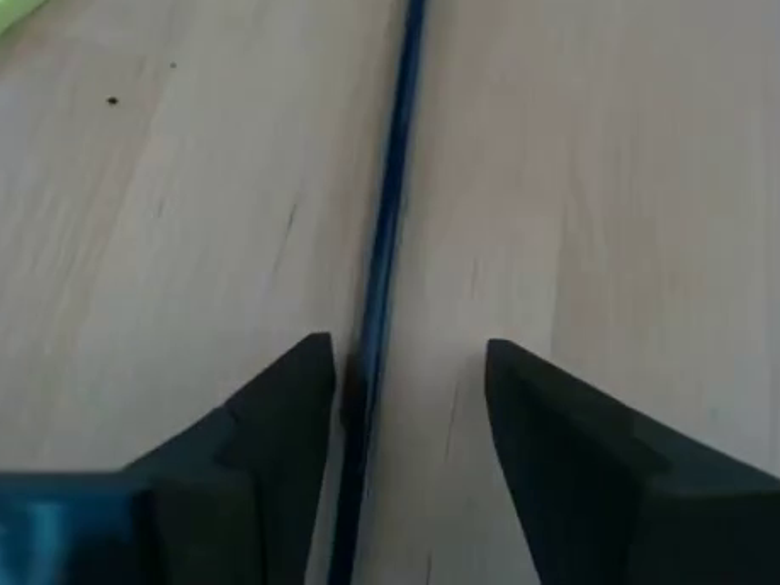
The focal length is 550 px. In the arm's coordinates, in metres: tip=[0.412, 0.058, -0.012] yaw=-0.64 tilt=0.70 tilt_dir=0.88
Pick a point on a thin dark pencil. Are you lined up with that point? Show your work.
Thin dark pencil: pixel (386, 262)
Spot straight below the gripper: (406, 372)
Error right in the picture ≈ -0.004 m
Error up in the picture ≈ 0.021 m
Picture right, in the arm's axes = (cos(yaw), sin(yaw)) = (cos(-0.64), sin(-0.64)) = (0.802, -0.597)
Picture up, in the arm's axes = (-sin(yaw), cos(yaw)) = (0.597, 0.802)
Move = error right * picture right + error up * picture up = -0.004 * (0.802, -0.597) + 0.021 * (0.597, 0.802) = (0.009, 0.019) m
Target = tip + move = (0.412, 0.058) + (0.009, 0.019) = (0.421, 0.077) m
Length of the move = sqrt(0.009^2 + 0.019^2) = 0.021 m
Lined up (within 0.02 m)? 0.021 >= 0.02, so no
